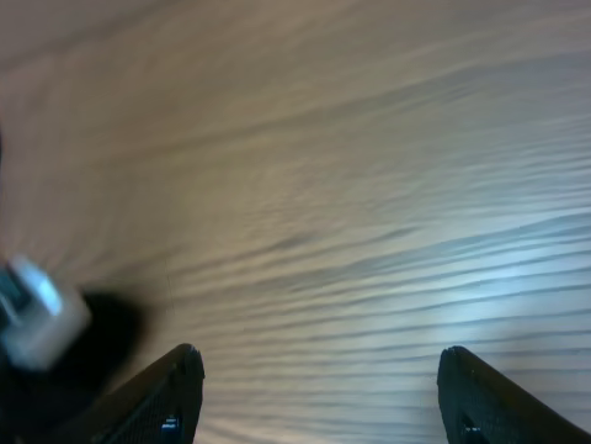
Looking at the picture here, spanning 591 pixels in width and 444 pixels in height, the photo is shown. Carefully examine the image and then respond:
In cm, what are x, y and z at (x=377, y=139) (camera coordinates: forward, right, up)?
(26.1, 5.5, 5.4)

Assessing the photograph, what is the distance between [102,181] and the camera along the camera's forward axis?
381 millimetres

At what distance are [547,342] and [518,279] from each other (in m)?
0.033

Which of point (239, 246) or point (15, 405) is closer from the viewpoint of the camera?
point (15, 405)

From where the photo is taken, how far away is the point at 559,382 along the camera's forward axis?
18.3 cm

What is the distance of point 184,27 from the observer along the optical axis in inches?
15.20

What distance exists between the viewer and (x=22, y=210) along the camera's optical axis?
429 mm

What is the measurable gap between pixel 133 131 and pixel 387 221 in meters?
0.261

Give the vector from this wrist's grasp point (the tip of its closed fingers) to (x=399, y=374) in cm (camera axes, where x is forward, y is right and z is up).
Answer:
(12.4, 5.3, -5.0)

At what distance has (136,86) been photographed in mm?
395

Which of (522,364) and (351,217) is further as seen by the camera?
(351,217)

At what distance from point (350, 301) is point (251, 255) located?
80 mm

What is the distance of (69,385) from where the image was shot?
0.274 m

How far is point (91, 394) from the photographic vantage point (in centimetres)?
29.2

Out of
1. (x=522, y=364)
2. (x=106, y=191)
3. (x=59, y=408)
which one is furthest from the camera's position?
(x=106, y=191)

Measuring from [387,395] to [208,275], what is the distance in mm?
149

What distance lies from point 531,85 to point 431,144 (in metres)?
0.065

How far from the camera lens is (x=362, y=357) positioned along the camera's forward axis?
230 millimetres

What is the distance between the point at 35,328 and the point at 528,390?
0.258m

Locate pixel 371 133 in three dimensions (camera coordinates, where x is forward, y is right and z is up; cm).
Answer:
(26.4, 5.1, 5.9)

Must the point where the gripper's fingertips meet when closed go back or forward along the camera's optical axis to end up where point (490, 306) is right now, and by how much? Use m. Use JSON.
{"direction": "forward", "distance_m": 0.111}

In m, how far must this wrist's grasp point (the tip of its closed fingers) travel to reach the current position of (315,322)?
0.157

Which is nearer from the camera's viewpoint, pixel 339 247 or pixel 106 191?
pixel 339 247

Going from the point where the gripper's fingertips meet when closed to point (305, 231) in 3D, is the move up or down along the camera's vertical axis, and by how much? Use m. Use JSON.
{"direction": "up", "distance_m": 0.028}

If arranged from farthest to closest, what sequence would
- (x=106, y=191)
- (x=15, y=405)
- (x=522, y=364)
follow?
(x=106, y=191) → (x=15, y=405) → (x=522, y=364)

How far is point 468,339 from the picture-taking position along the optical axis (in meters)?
0.207

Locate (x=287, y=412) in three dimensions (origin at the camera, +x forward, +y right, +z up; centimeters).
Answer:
(24.3, -0.4, -11.6)
